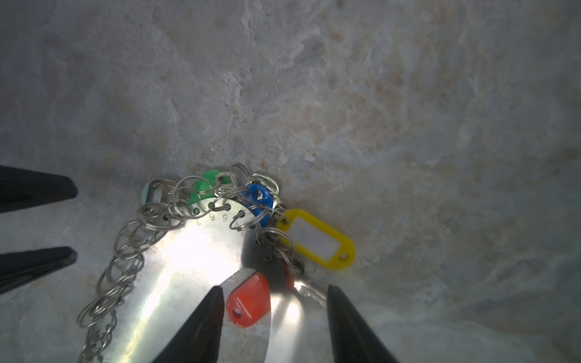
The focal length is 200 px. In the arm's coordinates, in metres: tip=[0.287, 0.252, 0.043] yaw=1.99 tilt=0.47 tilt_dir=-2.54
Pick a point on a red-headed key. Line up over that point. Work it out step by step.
Red-headed key: at (248, 298)
Where the gripper would land: (277, 269)
Offset right in the image ≈ -0.017 m
Offset up in the image ≈ -0.016 m
Image right, in the arm's axes = (cos(yaw), sin(yaw)) = (cos(1.99), sin(1.99)) = (-0.407, 0.913)
Image up, in the arm's axes = (-sin(yaw), cos(yaw)) = (-0.913, -0.407)
Move = offset right * image right + offset up * image up = -0.017 * (-0.407, 0.913) + (-0.016) * (-0.913, -0.407) = (0.022, -0.009) m
Goal = tip + move = (0.287, 0.252) + (0.022, -0.009) = (0.309, 0.243) m
Length of the move = sqrt(0.022^2 + (-0.009)^2) = 0.024 m
Lined up already (within 0.02 m)? 0.024 >= 0.02, so no
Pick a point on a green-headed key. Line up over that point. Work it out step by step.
Green-headed key: at (205, 185)
Where the gripper would land: (277, 269)
Offset right in the image ≈ -0.044 m
Offset up in the image ≈ 0.048 m
Image right, in the arm's axes = (cos(yaw), sin(yaw)) = (cos(1.99), sin(1.99)) = (-0.407, 0.913)
Image up, in the arm's axes = (-sin(yaw), cos(yaw)) = (-0.913, -0.407)
Move = offset right * image right + offset up * image up = -0.044 * (-0.407, 0.913) + 0.048 * (-0.913, -0.407) = (-0.026, -0.060) m
Goal = tip + move = (0.287, 0.252) + (-0.026, -0.060) = (0.261, 0.192) m
Length of the move = sqrt((-0.026)^2 + (-0.060)^2) = 0.065 m
Lined up already (within 0.02 m)? 0.065 >= 0.02, so no
